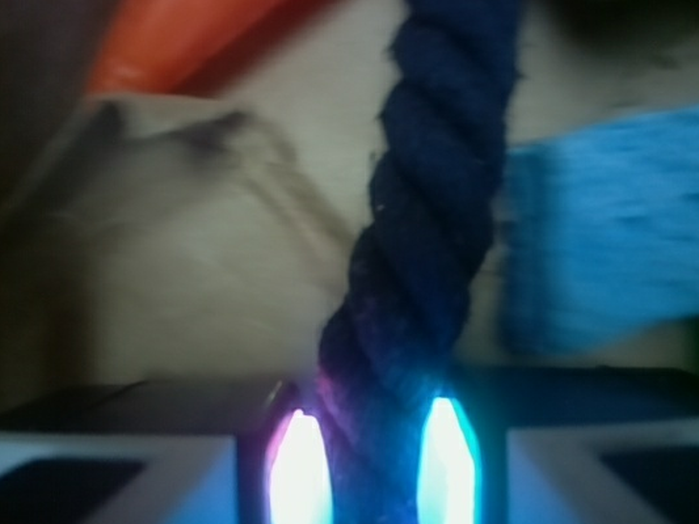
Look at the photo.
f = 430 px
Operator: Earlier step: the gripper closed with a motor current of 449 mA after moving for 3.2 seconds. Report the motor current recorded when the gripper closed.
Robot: The motor current was 449 mA.
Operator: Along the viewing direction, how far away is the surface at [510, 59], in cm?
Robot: ~6.5 centimeters
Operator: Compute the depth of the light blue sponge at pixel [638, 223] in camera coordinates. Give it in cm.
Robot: ~5.3 centimeters
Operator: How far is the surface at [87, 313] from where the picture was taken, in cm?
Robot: ~6.9 centimeters
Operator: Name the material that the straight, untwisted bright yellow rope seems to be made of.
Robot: The rope is twisted and dark, not straight and yellow; it looks like soft fibre.
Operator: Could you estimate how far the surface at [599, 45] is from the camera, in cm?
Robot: ~6.7 centimeters
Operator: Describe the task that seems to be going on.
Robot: Grasping or picking up a rope.
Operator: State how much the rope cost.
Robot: I can't tell the rope's price from a photo.
